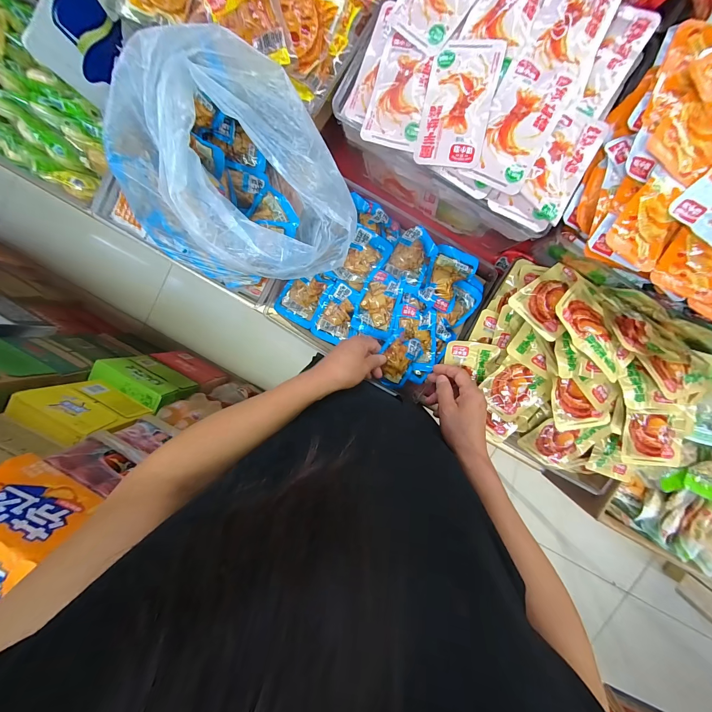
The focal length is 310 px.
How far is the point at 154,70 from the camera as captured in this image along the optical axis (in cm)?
29.5

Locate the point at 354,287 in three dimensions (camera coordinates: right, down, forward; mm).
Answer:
(-2, -112, 499)

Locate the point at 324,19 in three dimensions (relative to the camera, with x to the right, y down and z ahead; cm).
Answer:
(-3.6, -38.2, 34.8)

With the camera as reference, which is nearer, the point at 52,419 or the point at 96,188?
the point at 96,188

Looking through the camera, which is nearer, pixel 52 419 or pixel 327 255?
pixel 327 255

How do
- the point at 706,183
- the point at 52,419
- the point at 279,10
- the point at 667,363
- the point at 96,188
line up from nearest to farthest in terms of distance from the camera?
the point at 706,183, the point at 279,10, the point at 667,363, the point at 96,188, the point at 52,419

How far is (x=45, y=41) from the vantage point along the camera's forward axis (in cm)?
34.8

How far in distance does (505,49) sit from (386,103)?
131 mm

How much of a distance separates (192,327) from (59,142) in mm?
995

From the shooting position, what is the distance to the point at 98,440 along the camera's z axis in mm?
700

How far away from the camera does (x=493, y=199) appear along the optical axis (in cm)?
35.7

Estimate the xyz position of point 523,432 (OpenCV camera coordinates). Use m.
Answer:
(0.248, 0.113, 0.455)

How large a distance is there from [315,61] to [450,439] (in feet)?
1.56

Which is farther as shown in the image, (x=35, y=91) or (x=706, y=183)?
(x=35, y=91)

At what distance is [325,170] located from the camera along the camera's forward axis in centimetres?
35.5

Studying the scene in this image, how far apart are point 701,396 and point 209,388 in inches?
50.84

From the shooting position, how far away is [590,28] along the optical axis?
1.046ft

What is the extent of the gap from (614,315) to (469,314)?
177 mm

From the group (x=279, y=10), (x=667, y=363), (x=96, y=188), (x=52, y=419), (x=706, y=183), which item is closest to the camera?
(x=706, y=183)

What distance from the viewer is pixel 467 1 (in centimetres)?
32.7

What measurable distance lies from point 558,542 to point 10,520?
2000 mm

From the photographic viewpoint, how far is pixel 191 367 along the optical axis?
4.050 feet

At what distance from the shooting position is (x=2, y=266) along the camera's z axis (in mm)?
1290
